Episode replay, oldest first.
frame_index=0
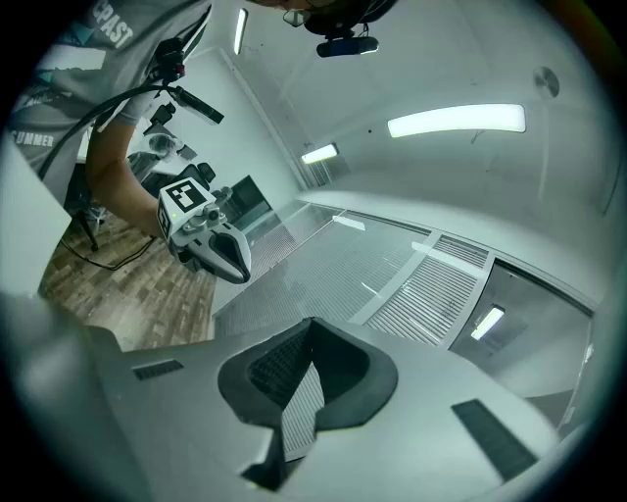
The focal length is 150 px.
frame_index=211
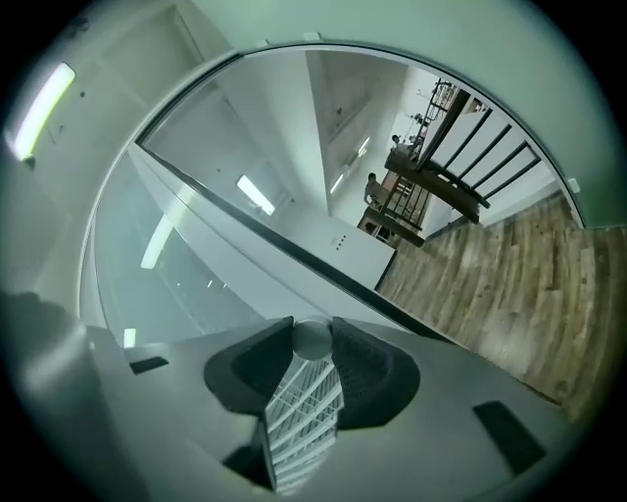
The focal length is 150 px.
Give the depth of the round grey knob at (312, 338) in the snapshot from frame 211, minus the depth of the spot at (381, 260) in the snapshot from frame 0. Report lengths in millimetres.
-1043 mm

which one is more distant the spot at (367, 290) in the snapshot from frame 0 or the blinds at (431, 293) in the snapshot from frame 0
the spot at (367, 290) in the snapshot from frame 0

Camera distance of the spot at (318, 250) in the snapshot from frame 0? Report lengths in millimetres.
around 1668 mm

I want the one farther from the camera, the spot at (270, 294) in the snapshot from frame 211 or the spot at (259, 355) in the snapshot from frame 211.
the spot at (270, 294) in the snapshot from frame 211

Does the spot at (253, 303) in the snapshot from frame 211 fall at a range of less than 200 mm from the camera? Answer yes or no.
yes

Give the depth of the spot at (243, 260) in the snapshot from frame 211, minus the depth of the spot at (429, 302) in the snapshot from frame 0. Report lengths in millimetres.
-565 mm

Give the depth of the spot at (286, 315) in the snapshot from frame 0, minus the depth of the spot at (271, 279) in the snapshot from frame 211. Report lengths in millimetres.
1045 mm

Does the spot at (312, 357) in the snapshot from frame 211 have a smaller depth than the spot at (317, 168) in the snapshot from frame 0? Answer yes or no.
yes

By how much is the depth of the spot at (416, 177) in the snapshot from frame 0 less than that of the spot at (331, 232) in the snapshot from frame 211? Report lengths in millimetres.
1801 mm

